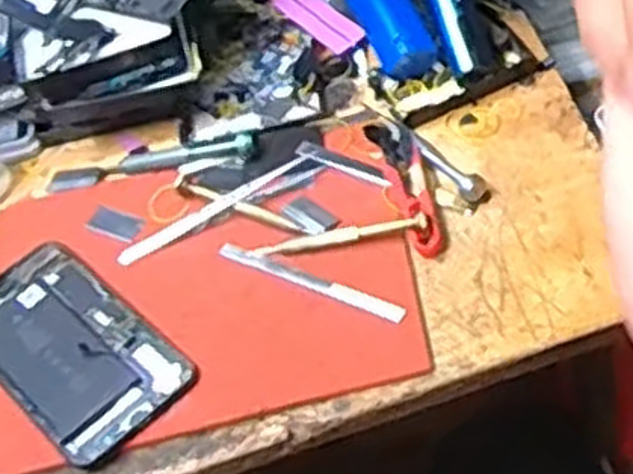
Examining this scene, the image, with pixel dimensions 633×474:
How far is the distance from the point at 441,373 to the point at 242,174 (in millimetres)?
202

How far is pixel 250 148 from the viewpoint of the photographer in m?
0.662

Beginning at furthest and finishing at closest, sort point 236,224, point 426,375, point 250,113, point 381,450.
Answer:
point 381,450 → point 250,113 → point 236,224 → point 426,375

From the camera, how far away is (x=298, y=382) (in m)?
0.561

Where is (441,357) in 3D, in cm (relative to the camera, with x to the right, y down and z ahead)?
(6.9, 6.5, 54.6)

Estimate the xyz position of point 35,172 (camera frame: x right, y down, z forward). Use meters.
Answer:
(-0.182, -0.044, 0.715)

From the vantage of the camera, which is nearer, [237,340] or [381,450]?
[237,340]

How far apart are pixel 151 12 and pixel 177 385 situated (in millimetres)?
260

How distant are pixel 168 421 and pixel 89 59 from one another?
26.2cm

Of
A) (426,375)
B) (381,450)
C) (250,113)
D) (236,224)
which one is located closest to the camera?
(426,375)

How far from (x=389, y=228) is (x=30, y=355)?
0.683 feet

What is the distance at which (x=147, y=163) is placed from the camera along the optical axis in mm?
684

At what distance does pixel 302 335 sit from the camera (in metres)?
0.571

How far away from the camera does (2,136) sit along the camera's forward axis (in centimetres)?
71.6

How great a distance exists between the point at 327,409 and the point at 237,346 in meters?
0.064

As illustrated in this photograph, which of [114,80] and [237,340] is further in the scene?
[114,80]

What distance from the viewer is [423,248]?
1.945ft

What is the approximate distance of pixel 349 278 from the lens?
23.29 inches

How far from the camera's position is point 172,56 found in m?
0.679

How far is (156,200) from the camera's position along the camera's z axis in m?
0.659

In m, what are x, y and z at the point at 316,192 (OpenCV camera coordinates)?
(0.001, -0.028, 0.639)

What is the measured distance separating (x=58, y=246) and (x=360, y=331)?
204 millimetres
